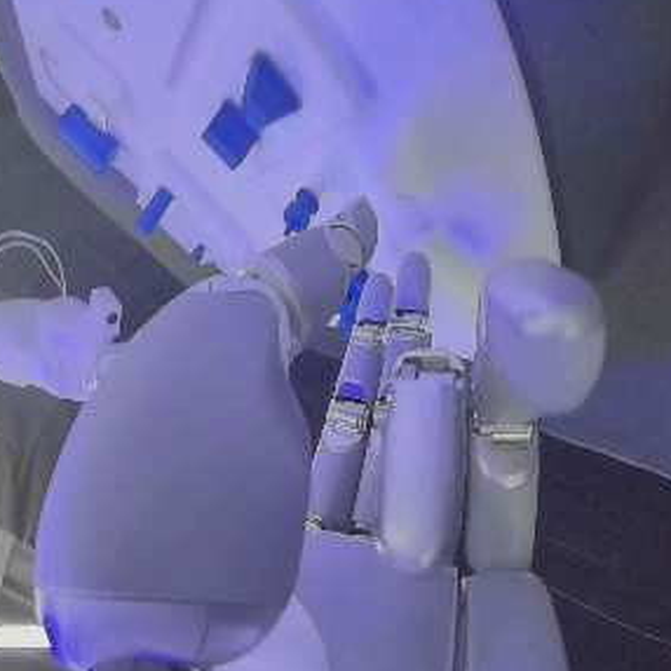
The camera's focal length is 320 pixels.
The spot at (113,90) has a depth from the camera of 16 centimeters.
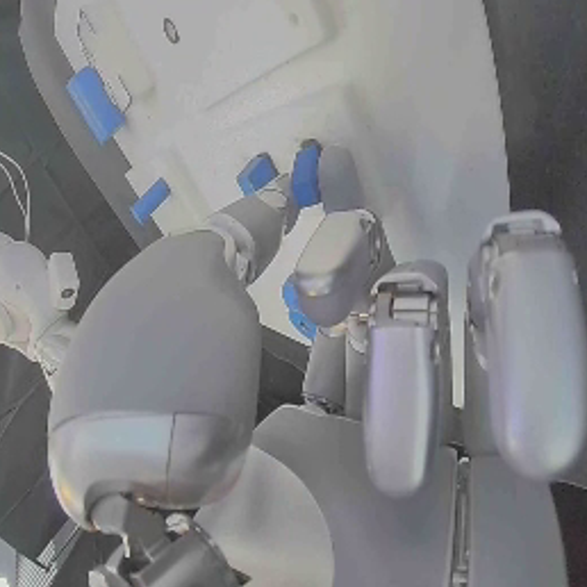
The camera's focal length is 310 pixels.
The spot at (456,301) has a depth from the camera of 15 centimeters.
